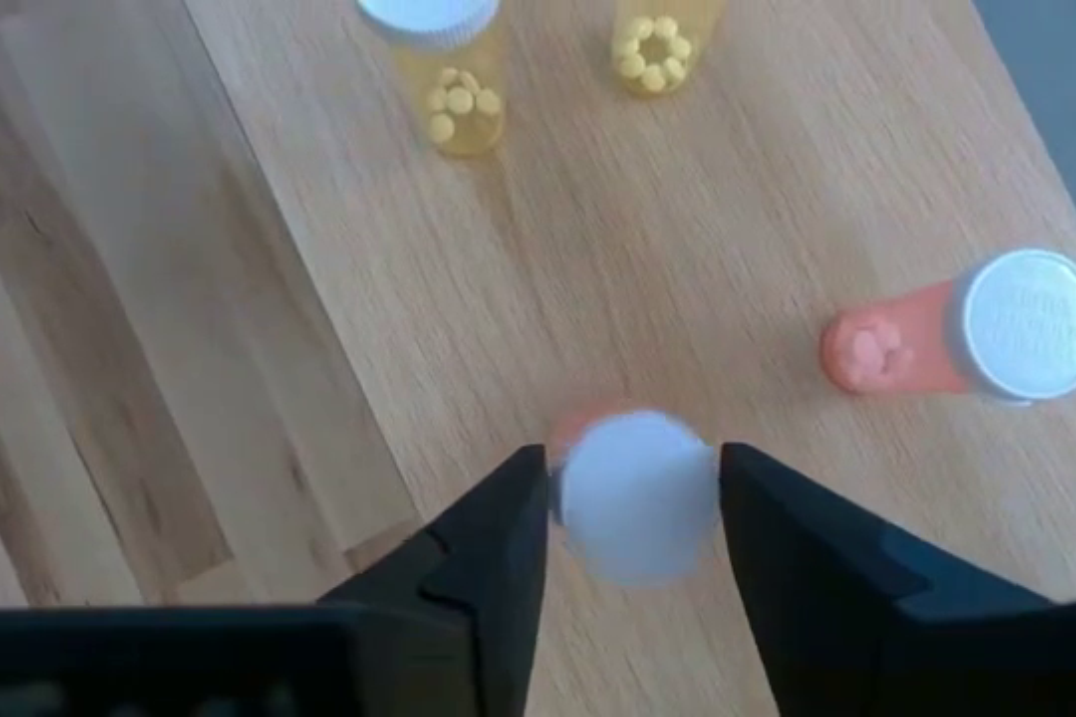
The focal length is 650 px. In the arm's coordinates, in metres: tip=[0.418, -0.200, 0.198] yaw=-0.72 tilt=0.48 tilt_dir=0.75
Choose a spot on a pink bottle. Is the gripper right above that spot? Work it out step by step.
Pink bottle: at (993, 335)
Going straight down, the gripper lands at: (645, 470)
Gap right in the picture ≈ 0.059 m
Gap up in the picture ≈ 0.022 m
Picture right, in the arm's axes = (cos(yaw), sin(yaw)) = (cos(-0.72), sin(-0.72)) = (0.752, -0.659)
Picture up, in the arm's axes = (-sin(yaw), cos(yaw)) = (0.659, 0.752)
Move = gap right × picture right + gap up × picture up = 0.059 × (0.752, -0.659) + 0.022 × (0.659, 0.752) = (0.059, -0.022) m
Goal = tip + move = (0.418, -0.200) + (0.059, -0.022) = (0.477, -0.222) m
Distance to move = √(0.059² + (-0.022)²) = 0.063 m
Lined up (within 0.02 m)? 0.063 ≥ 0.02, so no
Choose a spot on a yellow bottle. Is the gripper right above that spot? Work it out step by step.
Yellow bottle: at (664, 28)
Going straight down, the gripper lands at: (645, 470)
Gap right in the picture ≈ 0.010 m
Gap up in the picture ≈ 0.105 m
Picture right, in the arm's axes = (cos(yaw), sin(yaw)) = (cos(-0.72), sin(-0.72)) = (0.752, -0.659)
Picture up, in the arm's axes = (-sin(yaw), cos(yaw)) = (0.659, 0.752)
Move = gap right × picture right + gap up × picture up = 0.010 × (0.752, -0.659) + 0.105 × (0.659, 0.752) = (0.077, 0.072) m
Goal = tip + move = (0.418, -0.200) + (0.077, 0.072) = (0.495, -0.128) m
Distance to move = √(0.077² + 0.072²) = 0.105 m
Lined up (within 0.02 m)? 0.105 ≥ 0.02, so no
